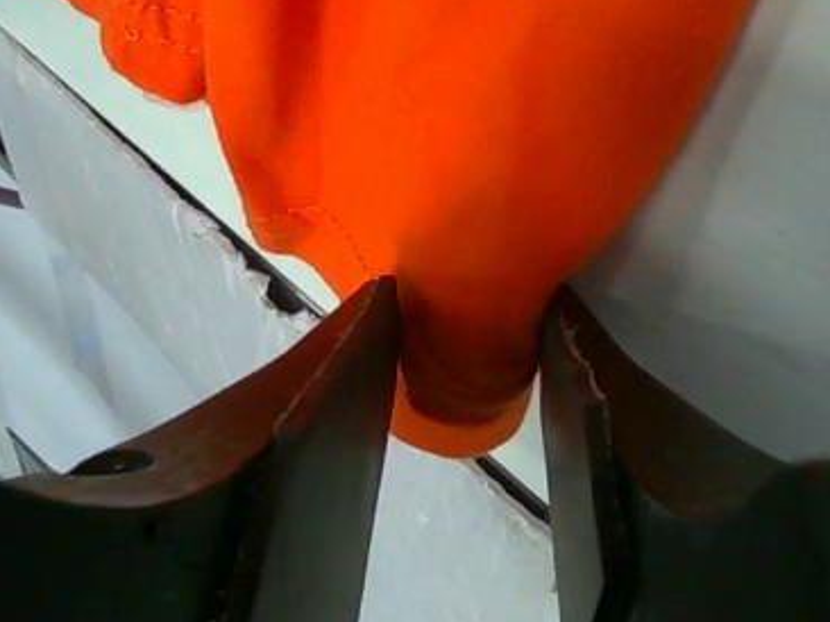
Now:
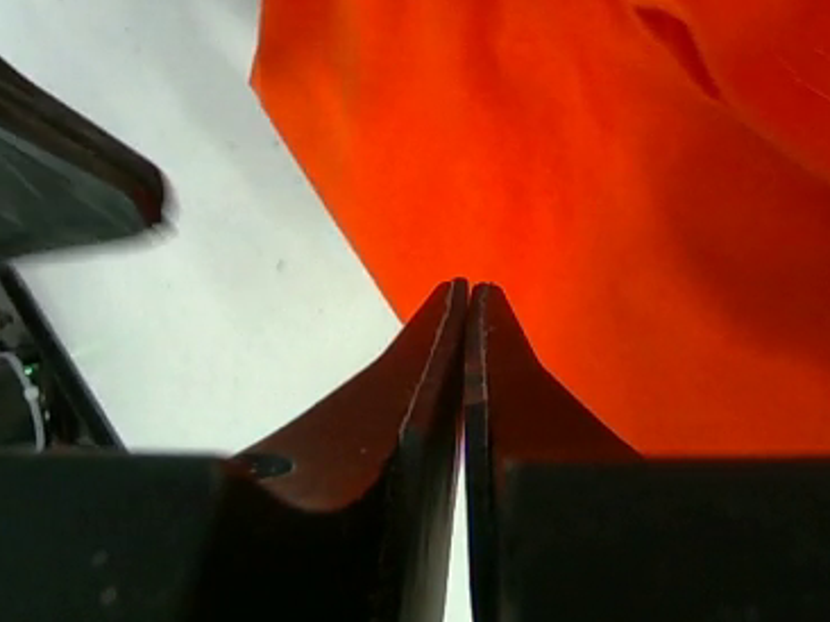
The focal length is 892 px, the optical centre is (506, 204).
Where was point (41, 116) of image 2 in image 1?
out of view
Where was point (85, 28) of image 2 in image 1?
out of view
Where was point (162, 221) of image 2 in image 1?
out of view
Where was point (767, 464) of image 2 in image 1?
on the gripper
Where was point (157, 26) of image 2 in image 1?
out of view
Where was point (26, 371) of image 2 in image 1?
out of view
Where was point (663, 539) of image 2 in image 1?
on the gripper
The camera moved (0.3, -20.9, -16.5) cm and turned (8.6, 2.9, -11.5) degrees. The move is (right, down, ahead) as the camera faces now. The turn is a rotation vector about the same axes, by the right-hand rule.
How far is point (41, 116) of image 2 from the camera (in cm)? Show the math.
In image 1: out of view, so can't triangulate
Depth by eye ≈ 19.2 cm
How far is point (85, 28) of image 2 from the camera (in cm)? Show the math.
In image 1: out of view, so can't triangulate
Depth by eye ≈ 40.0 cm
